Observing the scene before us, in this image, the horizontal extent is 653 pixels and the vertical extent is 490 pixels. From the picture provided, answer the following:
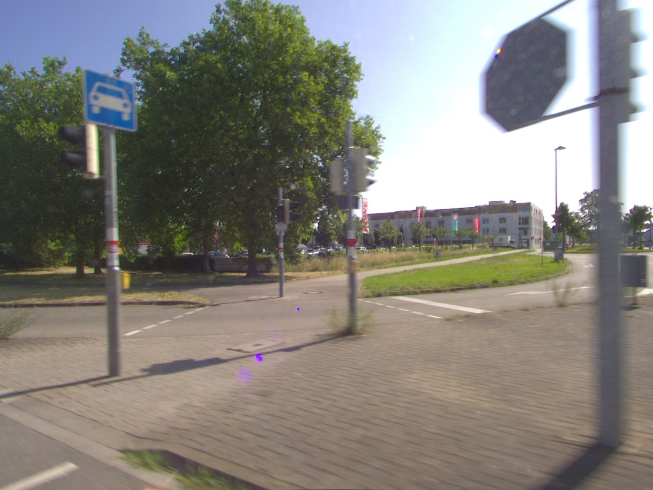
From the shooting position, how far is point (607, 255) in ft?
9.20

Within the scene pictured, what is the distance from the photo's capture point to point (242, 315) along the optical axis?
9.97 meters

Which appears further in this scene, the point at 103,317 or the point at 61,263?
the point at 61,263

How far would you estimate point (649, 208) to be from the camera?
6153 centimetres

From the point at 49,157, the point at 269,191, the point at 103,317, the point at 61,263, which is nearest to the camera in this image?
the point at 103,317

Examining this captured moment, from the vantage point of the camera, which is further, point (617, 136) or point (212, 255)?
point (212, 255)

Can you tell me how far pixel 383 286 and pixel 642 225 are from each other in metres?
66.2

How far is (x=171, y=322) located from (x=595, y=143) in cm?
851

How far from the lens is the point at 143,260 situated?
4664cm

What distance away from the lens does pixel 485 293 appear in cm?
1398

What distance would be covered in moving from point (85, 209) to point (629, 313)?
31.5 meters

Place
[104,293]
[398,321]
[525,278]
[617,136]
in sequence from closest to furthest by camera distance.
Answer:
[617,136]
[398,321]
[104,293]
[525,278]

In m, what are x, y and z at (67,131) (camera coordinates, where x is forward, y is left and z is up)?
(4.67, 2.96, 1.24)

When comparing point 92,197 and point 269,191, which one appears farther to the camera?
point 92,197

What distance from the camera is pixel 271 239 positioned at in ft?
71.6

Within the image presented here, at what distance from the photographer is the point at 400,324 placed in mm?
8270

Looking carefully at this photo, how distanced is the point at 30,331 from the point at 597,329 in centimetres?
1072

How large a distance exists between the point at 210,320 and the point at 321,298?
5.02 m

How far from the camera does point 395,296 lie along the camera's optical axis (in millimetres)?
13919

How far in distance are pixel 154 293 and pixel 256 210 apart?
7.55m

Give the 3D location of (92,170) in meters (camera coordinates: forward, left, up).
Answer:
(4.75, 2.72, 0.84)

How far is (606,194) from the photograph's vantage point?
280 cm

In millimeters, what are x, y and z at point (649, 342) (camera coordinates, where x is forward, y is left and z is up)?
(5880, -4849, -1411)
